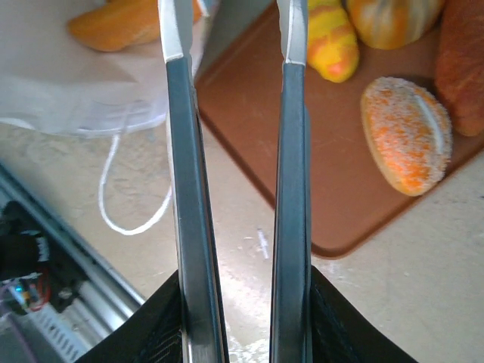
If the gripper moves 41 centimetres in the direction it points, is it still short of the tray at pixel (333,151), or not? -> No
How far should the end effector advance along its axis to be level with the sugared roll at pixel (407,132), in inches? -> Roughly 6.6 inches
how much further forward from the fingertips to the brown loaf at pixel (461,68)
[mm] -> Roughly 196 millimetres
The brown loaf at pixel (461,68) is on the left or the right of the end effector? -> Right
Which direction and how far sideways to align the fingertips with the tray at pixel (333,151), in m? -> Right 0.092 metres
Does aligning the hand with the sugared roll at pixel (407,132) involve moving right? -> Yes
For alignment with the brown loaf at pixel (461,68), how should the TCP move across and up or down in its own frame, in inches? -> Right 7.1 inches; up 1.6 inches
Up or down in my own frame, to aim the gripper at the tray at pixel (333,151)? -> Down
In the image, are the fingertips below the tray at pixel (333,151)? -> Yes
